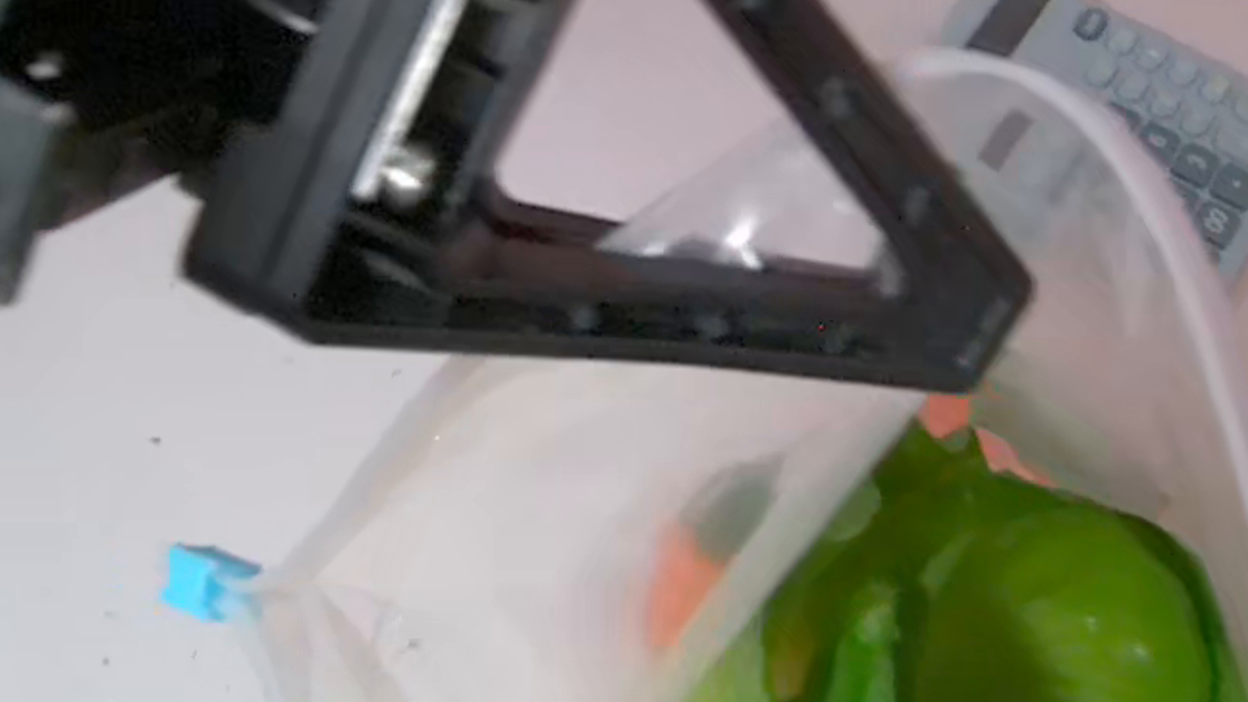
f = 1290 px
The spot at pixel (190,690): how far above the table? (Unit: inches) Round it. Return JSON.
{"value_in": 0}

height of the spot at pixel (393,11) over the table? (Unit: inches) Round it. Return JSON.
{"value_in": 13}

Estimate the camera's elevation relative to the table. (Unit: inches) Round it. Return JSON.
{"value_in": 17}

